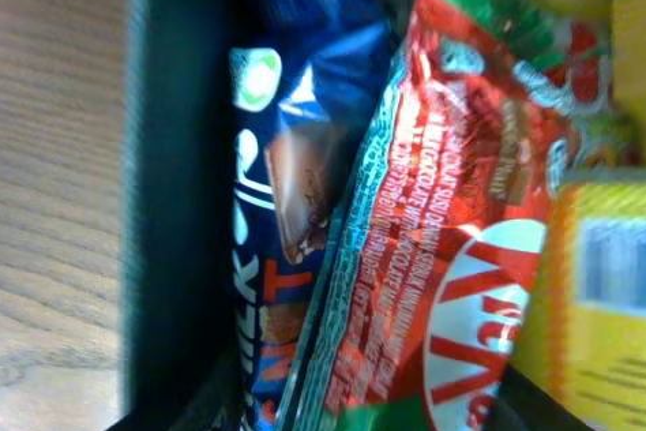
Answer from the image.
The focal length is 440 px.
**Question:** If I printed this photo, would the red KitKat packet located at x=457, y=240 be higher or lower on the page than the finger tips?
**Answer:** Higher.

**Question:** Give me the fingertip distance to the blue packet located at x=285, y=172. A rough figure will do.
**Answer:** ~5cm.

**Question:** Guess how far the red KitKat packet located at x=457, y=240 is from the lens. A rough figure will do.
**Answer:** ~6cm.

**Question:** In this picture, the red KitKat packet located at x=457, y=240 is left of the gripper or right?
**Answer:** Right.

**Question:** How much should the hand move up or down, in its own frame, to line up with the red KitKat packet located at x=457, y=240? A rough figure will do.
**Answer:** Up: 4cm.

